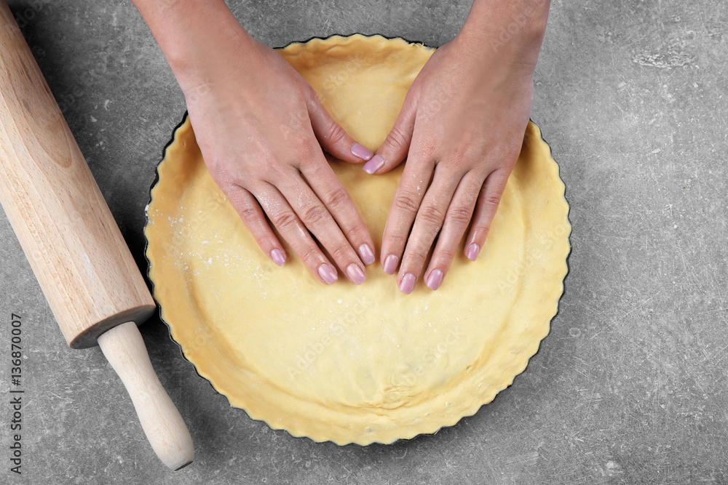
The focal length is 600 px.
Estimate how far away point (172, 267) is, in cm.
41.6
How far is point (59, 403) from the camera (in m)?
0.434
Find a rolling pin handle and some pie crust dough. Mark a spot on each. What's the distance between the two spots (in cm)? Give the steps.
Rolling pin handle: at (148, 395), depth ≈ 38.5 cm
Pie crust dough: at (346, 322), depth ≈ 41.8 cm
Difference across the image ≈ 13.4 cm
Depth difference = 41.8 - 38.5 = 3.3 cm
Distance = sqrt(difference across the image^2 + depth difference^2) = sqrt(13.4^2 + 3.3^2) = 13.8 cm
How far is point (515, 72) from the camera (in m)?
0.390
